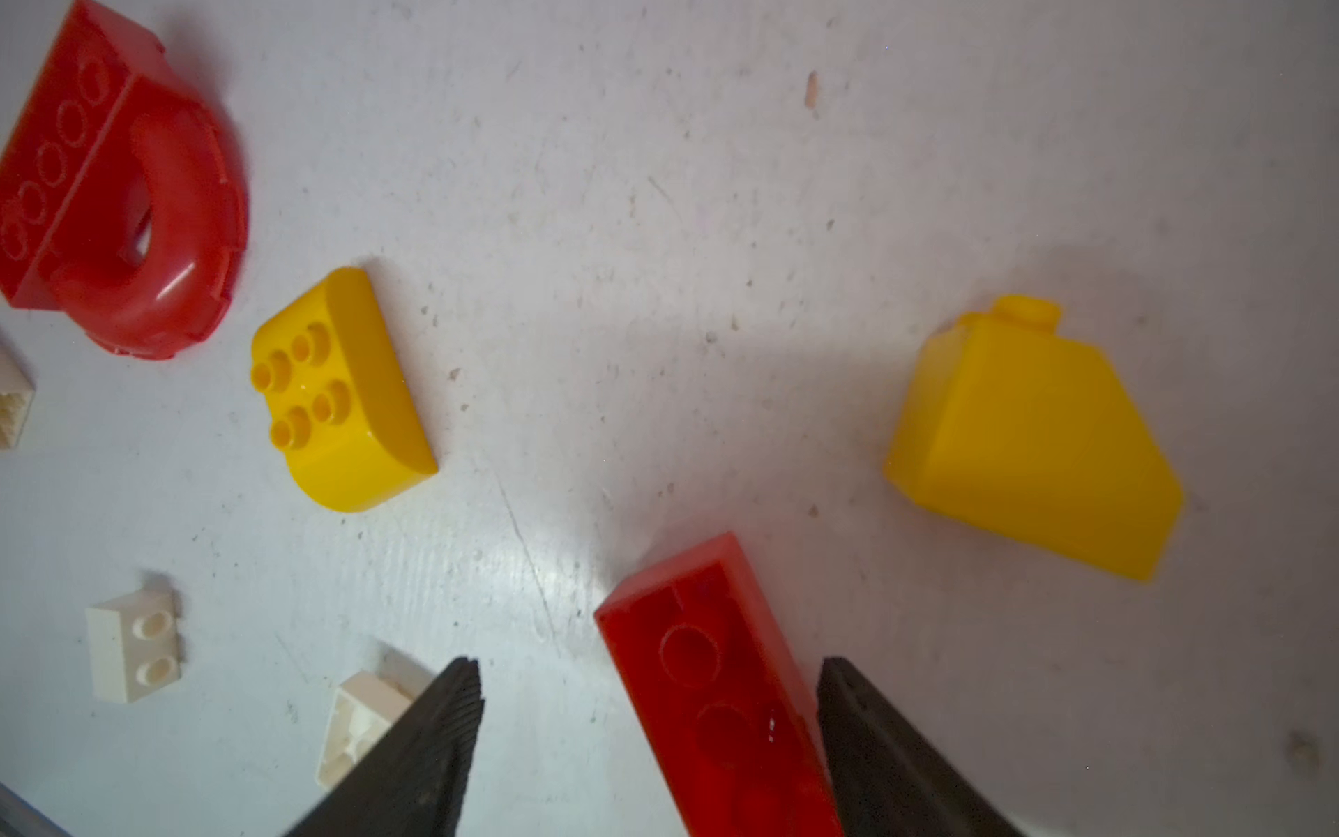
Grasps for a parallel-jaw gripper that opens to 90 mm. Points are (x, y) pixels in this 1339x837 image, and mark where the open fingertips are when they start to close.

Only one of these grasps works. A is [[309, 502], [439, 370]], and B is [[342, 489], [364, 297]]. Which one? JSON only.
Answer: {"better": "A", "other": "too_narrow"}

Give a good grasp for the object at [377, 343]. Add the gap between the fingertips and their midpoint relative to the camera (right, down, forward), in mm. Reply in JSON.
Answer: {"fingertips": [[309, 280], [402, 525]], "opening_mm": 77, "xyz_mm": [-89, -5, 144]}

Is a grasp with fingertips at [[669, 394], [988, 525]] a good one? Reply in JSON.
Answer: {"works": false, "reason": "finger_hits_object"}

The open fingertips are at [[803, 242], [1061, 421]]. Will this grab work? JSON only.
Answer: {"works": false, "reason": "finger_hits_object"}

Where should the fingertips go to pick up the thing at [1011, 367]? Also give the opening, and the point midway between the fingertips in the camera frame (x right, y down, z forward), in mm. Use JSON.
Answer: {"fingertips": [[971, 577], [1029, 258]], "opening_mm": 60, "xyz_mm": [70, 1, 93]}

